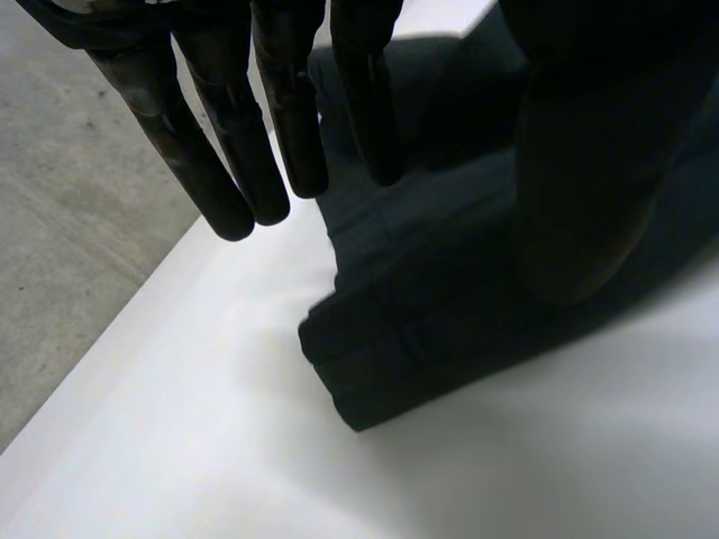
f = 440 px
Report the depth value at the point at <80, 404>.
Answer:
37.1cm
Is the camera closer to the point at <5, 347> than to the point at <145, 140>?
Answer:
yep
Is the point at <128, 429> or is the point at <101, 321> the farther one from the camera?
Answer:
the point at <101, 321>
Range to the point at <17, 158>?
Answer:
44.3cm
